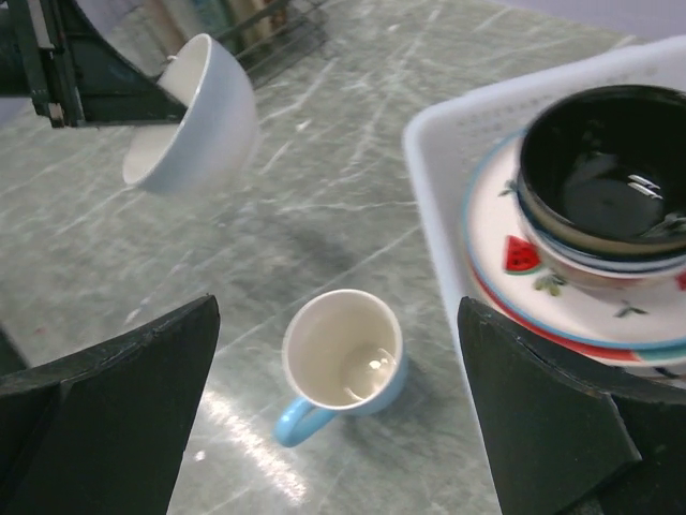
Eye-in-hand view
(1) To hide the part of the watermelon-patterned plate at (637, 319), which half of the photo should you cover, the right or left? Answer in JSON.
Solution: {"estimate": "right"}
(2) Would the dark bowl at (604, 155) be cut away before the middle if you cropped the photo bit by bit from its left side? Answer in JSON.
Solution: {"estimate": "no"}
